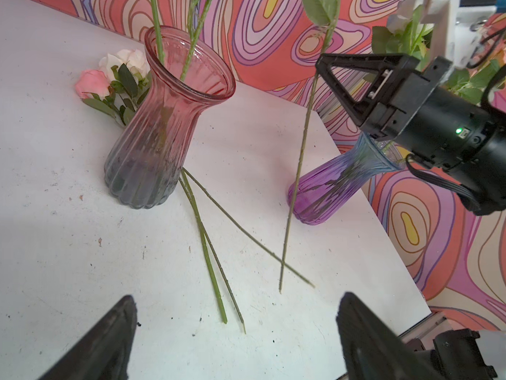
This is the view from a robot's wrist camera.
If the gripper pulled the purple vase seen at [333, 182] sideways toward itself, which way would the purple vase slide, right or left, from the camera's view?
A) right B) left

B) left

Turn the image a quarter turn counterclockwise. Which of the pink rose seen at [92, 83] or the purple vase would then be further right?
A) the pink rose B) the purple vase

B) the purple vase

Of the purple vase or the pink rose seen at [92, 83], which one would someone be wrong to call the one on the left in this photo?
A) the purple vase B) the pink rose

A) the purple vase

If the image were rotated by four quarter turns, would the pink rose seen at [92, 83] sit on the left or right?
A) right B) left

B) left

